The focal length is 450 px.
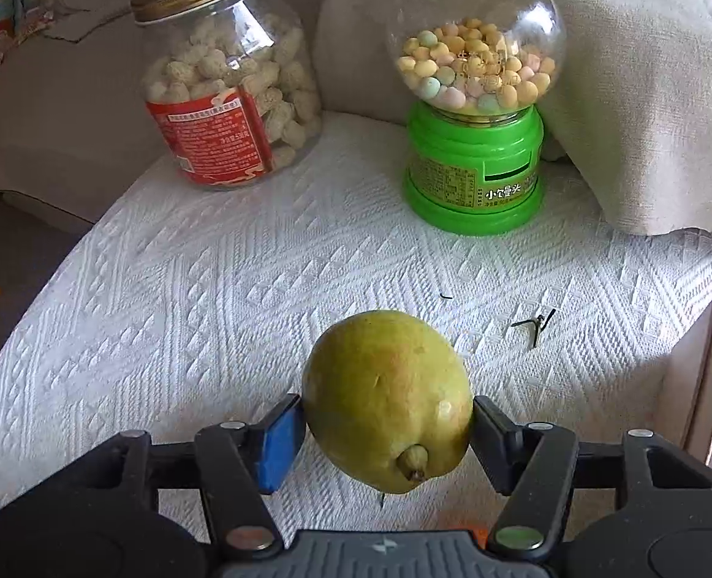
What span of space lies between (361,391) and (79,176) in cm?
70.3

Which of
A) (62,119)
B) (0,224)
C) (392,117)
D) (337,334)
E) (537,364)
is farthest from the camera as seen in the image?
(0,224)

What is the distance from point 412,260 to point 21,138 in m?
0.862

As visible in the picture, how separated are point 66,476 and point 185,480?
2.8cm

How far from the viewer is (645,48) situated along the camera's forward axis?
6.57 inches

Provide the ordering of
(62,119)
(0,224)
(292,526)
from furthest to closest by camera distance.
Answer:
(0,224) → (62,119) → (292,526)

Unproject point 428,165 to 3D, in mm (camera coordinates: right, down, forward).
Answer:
(39, -67, 239)

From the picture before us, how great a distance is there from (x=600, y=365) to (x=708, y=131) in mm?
136

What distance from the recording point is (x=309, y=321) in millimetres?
238

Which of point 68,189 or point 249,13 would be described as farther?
point 68,189

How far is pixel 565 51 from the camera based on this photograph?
175mm

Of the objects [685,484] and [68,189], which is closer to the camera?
[685,484]

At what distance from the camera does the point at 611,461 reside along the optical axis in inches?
3.10

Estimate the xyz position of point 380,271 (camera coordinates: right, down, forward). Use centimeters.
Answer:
(1.3, -1.0, 24.9)

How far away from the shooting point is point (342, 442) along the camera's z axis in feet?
0.414

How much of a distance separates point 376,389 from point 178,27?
24.3 centimetres

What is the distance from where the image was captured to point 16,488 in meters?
0.202

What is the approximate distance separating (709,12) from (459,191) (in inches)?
7.52

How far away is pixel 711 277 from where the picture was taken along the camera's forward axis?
208mm

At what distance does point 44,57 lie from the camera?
92.9 centimetres

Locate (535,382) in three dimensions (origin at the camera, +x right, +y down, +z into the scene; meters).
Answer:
(0.083, 0.044, 0.199)

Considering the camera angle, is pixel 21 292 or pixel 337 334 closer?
pixel 337 334

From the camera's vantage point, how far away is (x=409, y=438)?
4.70 inches
